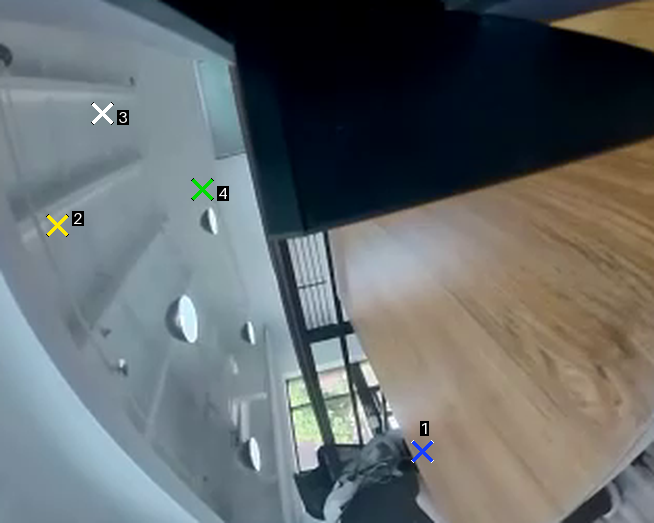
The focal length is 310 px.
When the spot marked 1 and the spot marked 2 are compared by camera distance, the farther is the spot marked 2.
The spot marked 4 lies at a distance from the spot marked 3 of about 2.38 m.
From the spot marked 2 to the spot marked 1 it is 4.29 m.
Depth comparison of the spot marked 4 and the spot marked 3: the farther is the spot marked 4.
